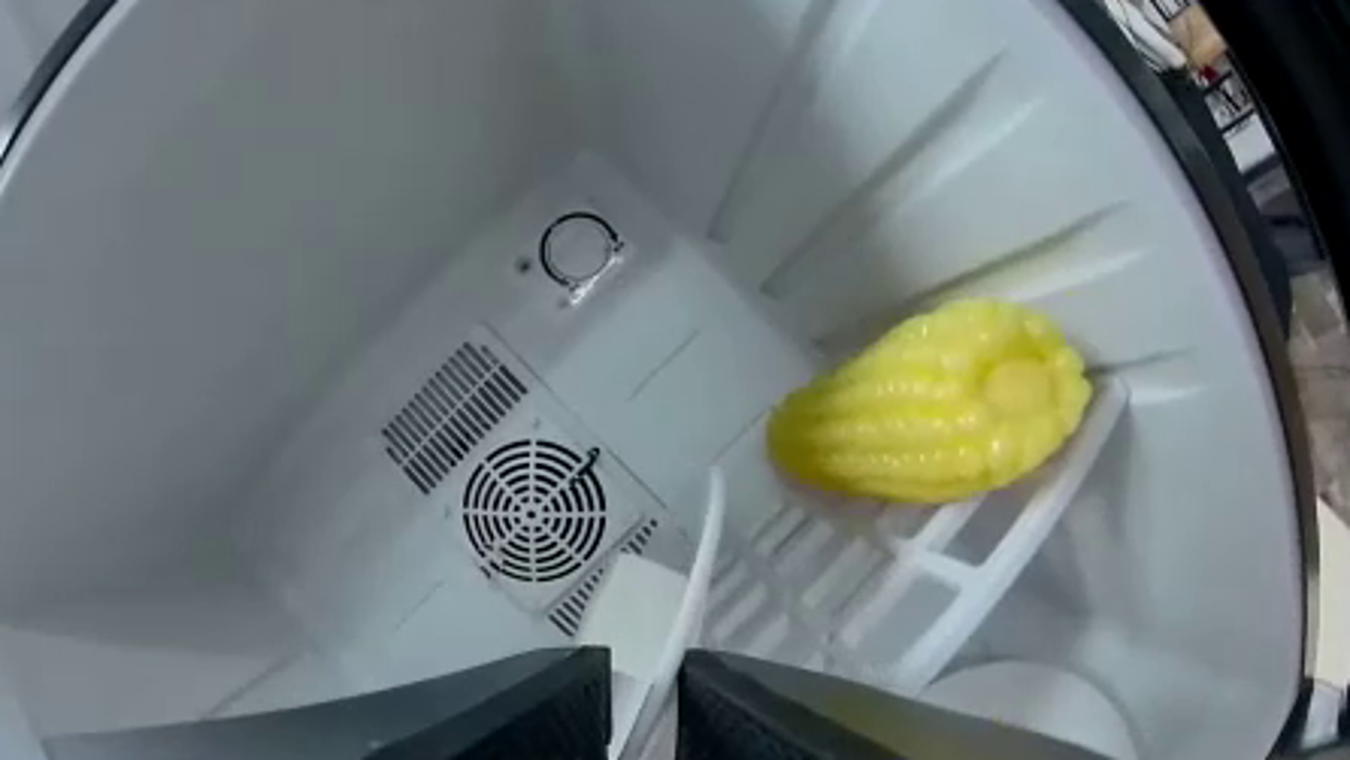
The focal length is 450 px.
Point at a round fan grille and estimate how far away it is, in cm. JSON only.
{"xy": [534, 507], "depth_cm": 24.7}
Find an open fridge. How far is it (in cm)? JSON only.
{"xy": [270, 216], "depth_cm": 12.8}
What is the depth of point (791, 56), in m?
0.104
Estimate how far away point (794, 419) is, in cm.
18.2
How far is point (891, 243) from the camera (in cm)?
13.5
